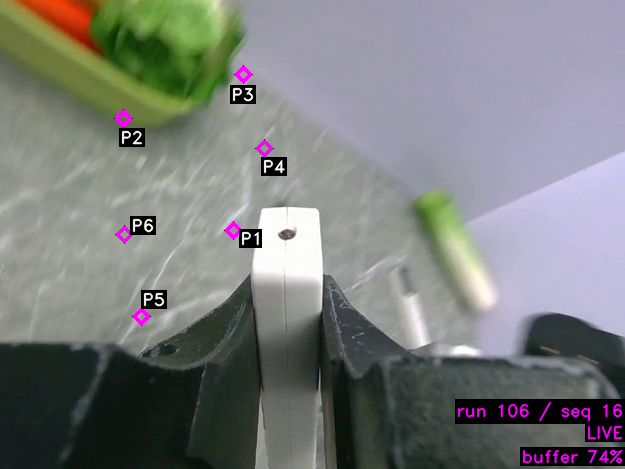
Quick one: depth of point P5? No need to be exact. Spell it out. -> Thirty-seven centimetres.
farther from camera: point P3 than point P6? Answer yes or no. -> Yes.
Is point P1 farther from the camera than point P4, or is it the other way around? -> Point P4.
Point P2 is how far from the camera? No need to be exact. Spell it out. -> Forty-two centimetres.
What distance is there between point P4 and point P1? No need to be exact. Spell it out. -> Eighteen centimetres.
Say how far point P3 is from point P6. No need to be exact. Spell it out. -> Thirty-nine centimetres.
